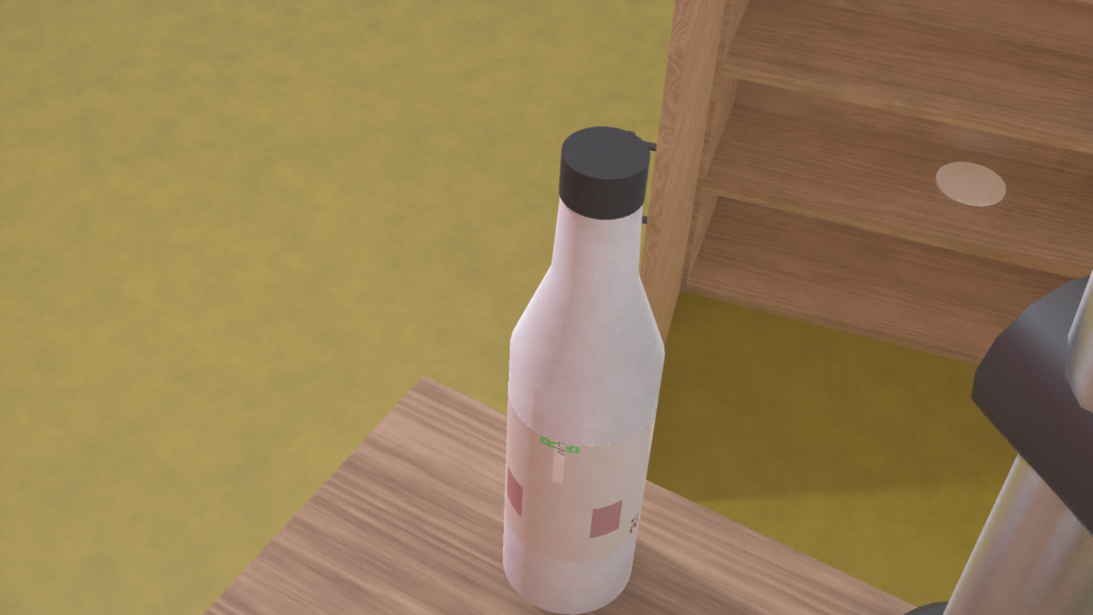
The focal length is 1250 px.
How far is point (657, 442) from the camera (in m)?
1.608
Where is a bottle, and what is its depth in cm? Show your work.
Pixel: (583, 388)
Edge pixels: (509, 367), (661, 373)
Span in the image = √((661 - 509)² + (373 - 367)²) = 152 px
Actual span ≈ 5.8 cm
Depth = focal length · actual span / span in the image = 1250 · 5.8 / 152 = 47.7 cm
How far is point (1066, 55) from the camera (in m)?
1.607
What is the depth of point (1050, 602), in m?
0.419
